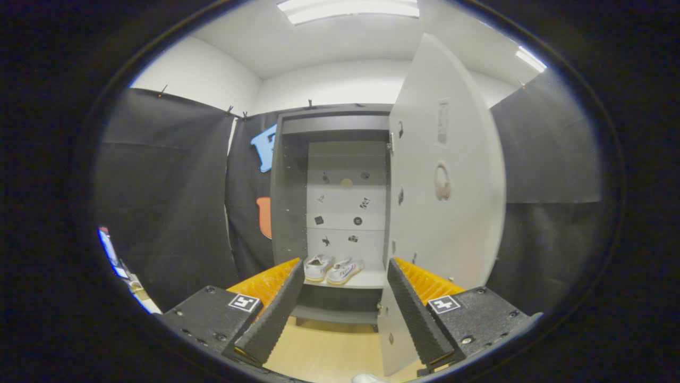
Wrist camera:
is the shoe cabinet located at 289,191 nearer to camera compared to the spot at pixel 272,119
Yes

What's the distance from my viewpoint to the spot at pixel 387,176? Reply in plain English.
It's 731 mm away.

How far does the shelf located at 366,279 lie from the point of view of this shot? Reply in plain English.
545 mm, roughly.

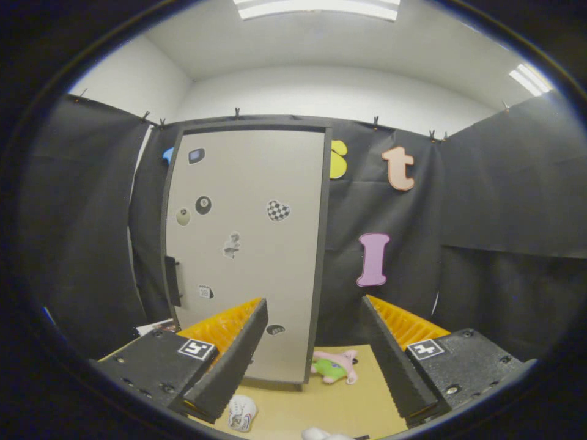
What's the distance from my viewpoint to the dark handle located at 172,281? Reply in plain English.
It's 418 mm away.

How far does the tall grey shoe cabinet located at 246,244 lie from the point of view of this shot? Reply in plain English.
403 mm, roughly.

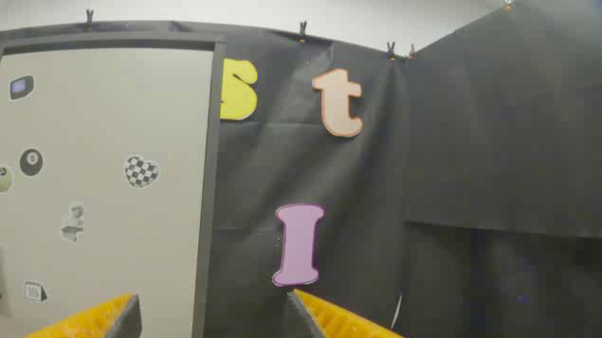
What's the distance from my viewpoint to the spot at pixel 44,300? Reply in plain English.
It's 293 mm away.

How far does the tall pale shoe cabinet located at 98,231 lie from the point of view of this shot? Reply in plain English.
329 mm, roughly.

